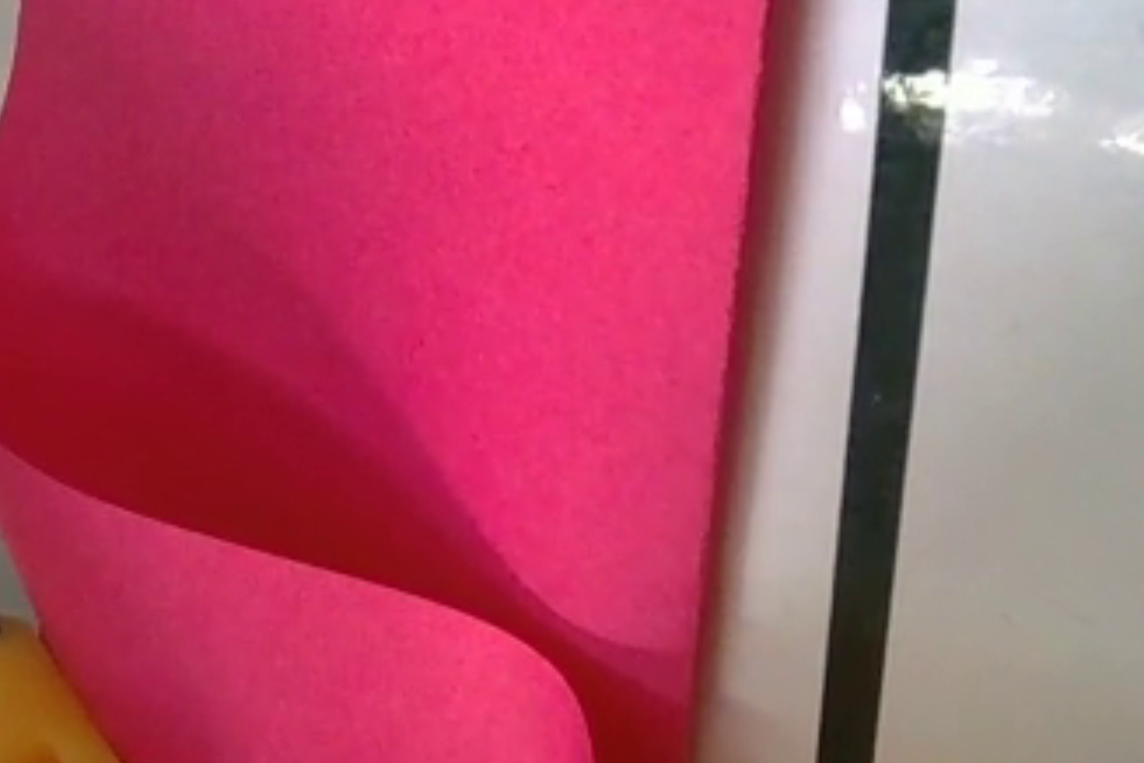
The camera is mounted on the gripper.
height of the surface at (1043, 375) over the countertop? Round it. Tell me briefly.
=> It's 0 cm up.
